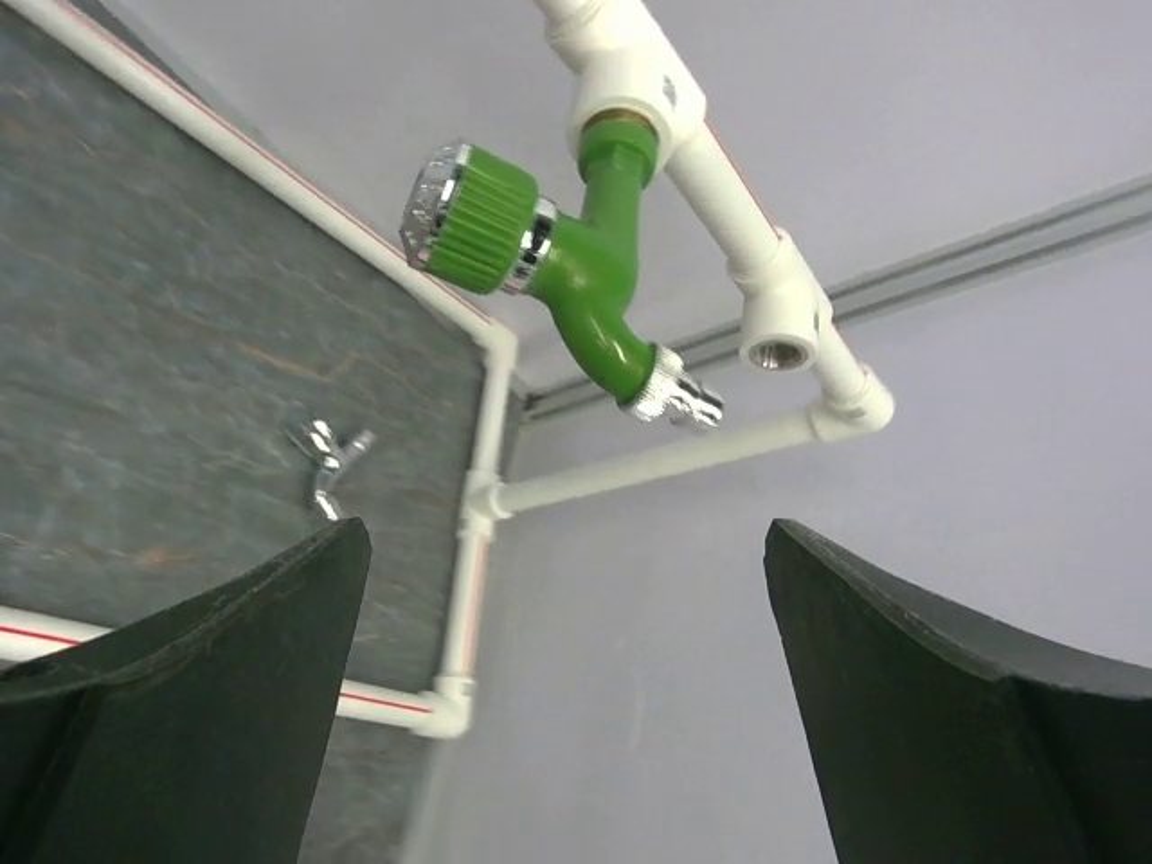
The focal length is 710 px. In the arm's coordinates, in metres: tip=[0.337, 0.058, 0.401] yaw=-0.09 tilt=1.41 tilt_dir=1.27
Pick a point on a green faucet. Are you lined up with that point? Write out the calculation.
Green faucet: pixel (576, 270)
Where the gripper would land if it went straight down: left of the picture
Gap right in the picture ≈ 0.016 m
Gap up in the picture ≈ 0.083 m
Picture right, in the arm's axes = (cos(yaw), sin(yaw)) = (cos(-0.09), sin(-0.09)) = (0.996, -0.090)
Picture up, in the arm's axes = (-sin(yaw), cos(yaw)) = (0.090, 0.996)
Move = gap right × picture right + gap up × picture up = 0.016 × (0.996, -0.090) + 0.083 × (0.090, 0.996) = (0.023, 0.081) m
Goal = tip + move = (0.337, 0.058) + (0.023, 0.081) = (0.360, 0.139) m
Distance to move = √(0.023² + 0.081²) = 0.084 m
Lined up (within 0.02 m)? 0.084 ≥ 0.02, so no
